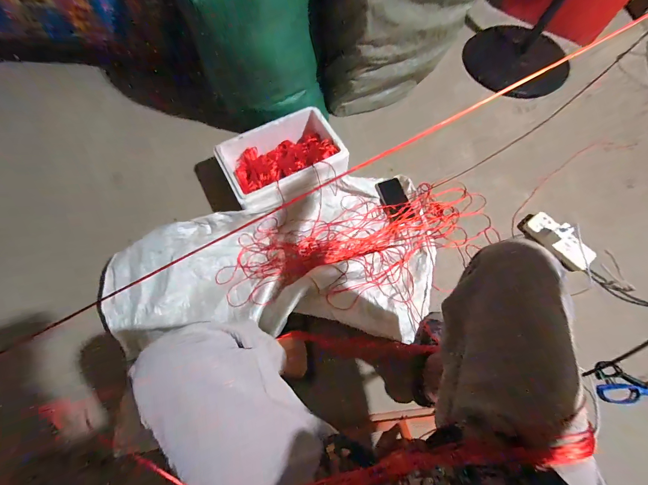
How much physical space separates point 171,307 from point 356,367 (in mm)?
523

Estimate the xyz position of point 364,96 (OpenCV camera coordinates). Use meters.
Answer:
(0.137, -0.496, 0.956)

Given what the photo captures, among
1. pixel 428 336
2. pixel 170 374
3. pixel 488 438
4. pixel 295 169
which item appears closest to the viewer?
pixel 170 374

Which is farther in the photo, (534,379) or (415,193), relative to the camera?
(415,193)

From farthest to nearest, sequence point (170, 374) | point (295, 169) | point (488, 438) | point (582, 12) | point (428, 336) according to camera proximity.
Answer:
point (582, 12)
point (295, 169)
point (428, 336)
point (488, 438)
point (170, 374)

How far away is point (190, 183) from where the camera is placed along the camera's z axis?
1.248 meters

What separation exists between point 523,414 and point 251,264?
678 mm

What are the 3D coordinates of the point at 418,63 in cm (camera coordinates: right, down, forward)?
(29.2, -55.4, 86.9)

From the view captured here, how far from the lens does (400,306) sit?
2.563 feet

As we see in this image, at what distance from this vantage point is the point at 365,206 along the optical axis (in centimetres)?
88.5

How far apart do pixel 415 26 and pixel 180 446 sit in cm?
97.5

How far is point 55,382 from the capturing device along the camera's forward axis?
0.644 meters

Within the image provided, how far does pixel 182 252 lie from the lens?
2.529ft

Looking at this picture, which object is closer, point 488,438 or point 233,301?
point 488,438

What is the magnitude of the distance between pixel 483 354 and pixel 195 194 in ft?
4.055

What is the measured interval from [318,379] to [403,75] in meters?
0.940

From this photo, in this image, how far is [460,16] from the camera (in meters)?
0.775

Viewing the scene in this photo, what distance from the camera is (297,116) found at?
871mm

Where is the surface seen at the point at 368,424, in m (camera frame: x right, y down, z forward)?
(0.107, 0.442, 0.684)

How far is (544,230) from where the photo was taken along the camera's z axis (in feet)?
2.809

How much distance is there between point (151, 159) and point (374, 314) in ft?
3.466

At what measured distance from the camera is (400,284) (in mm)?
806

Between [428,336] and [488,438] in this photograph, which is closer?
[488,438]
